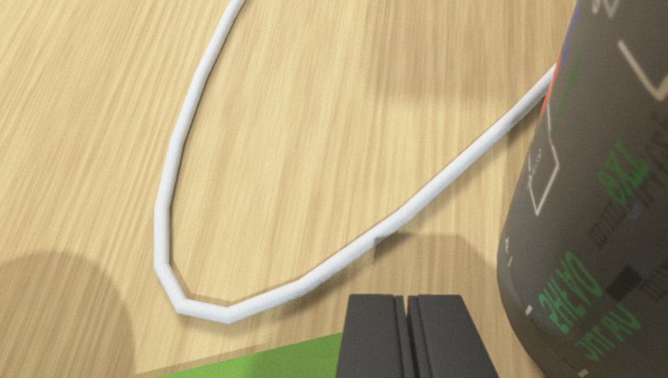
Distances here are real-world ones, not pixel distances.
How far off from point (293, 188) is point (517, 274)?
6.3 cm

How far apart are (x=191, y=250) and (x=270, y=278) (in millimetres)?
23

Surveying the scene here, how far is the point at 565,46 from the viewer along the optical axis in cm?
7.3

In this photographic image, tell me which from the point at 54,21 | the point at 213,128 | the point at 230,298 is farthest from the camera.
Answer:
the point at 54,21

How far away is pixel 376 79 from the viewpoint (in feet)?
0.528

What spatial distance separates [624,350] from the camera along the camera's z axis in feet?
0.270

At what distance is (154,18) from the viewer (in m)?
0.185

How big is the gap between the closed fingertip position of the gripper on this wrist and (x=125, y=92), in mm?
117

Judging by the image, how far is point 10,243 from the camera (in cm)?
14.9

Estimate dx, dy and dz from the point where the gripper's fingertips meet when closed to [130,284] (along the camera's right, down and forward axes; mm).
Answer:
(-63, -5, 35)

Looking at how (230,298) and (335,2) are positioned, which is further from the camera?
(335,2)

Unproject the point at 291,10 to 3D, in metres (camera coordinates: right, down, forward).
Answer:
(-0.014, -0.057, 0.179)

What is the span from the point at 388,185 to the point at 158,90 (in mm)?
78

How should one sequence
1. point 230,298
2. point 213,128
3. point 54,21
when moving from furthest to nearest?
point 54,21 → point 213,128 → point 230,298

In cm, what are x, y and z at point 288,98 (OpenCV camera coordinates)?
(-1.3, -2.6, 16.2)

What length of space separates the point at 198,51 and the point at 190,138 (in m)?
0.033

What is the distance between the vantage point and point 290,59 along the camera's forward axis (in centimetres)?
16.9

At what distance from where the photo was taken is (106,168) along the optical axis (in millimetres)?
157

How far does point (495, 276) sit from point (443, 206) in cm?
2.1

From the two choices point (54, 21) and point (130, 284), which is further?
point (54, 21)

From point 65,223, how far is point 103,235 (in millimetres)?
12

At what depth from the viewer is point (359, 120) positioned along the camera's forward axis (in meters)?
0.155

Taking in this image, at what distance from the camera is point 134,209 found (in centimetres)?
15.0

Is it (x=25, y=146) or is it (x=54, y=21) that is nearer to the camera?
(x=25, y=146)

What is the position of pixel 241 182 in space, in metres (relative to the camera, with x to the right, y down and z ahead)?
(-0.025, -0.002, 0.150)
